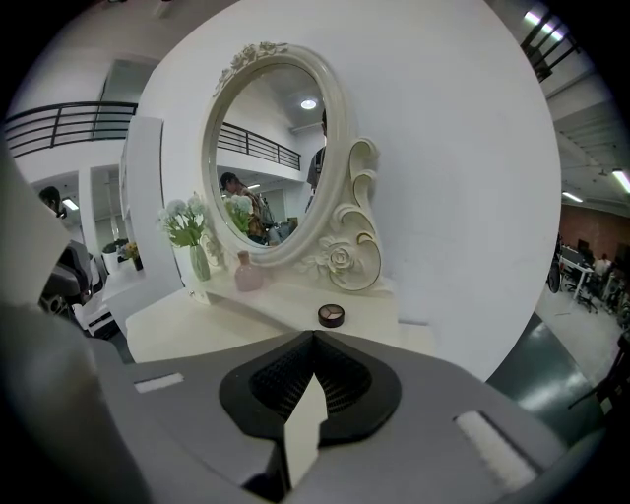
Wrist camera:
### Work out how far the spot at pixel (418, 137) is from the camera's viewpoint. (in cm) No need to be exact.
20 cm

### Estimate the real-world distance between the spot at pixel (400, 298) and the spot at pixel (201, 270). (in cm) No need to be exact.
62 cm

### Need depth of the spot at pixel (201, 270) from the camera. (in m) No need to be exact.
0.43 m

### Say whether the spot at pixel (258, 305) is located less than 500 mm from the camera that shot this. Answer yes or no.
yes

